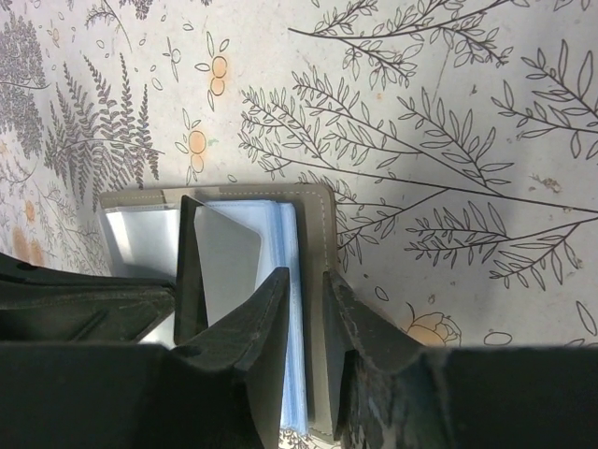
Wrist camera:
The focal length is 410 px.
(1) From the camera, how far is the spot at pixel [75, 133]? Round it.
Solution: Close to 27 cm.
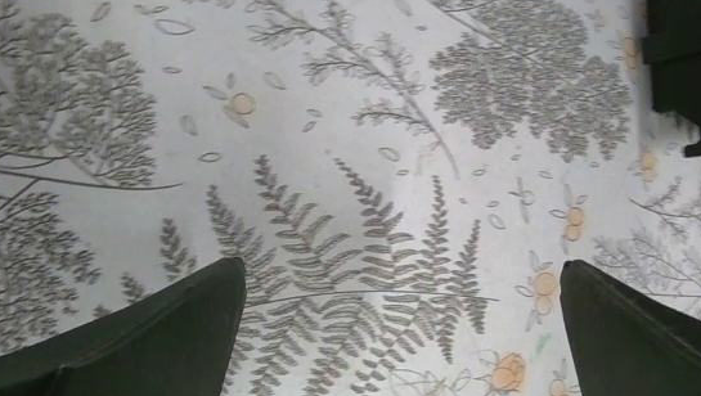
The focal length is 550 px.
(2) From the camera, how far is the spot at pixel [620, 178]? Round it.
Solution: Close to 27 cm.
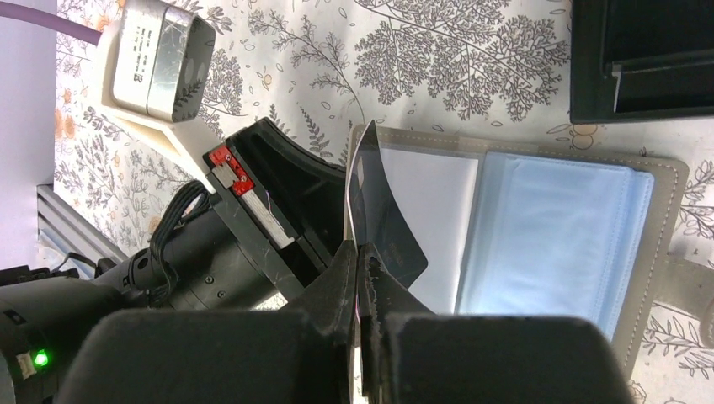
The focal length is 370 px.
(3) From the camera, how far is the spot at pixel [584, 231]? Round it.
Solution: Close to 17 cm.
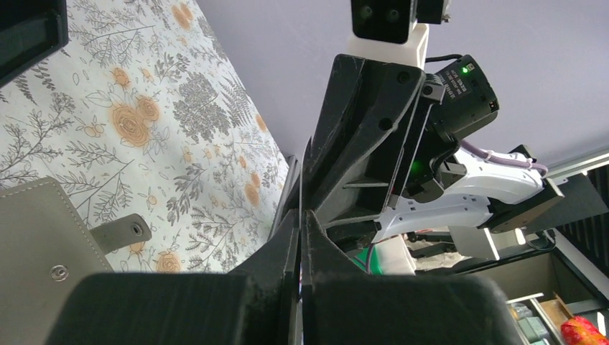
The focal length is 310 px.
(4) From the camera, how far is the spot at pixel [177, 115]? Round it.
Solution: Close to 38 cm.
